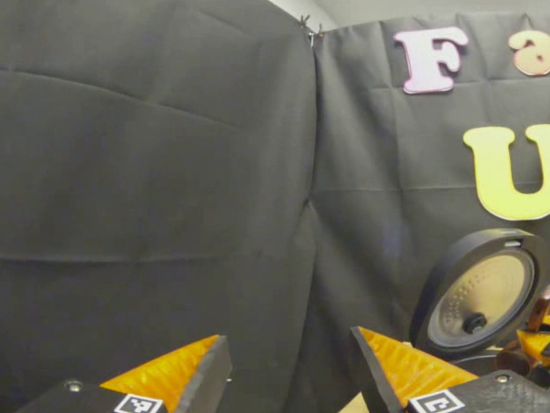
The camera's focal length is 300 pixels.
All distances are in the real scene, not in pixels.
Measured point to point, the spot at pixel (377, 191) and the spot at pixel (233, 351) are 30 inches apart.
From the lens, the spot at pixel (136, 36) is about 22 inches away.
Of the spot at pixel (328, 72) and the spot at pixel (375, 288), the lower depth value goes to the spot at pixel (375, 288).
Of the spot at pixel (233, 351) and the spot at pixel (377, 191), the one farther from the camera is the spot at pixel (377, 191).
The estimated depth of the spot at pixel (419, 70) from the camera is 36 inches.
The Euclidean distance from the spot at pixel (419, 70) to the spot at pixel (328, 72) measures 16 inches.
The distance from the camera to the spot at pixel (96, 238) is 21 inches.
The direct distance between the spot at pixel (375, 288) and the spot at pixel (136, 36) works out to 45 inches.
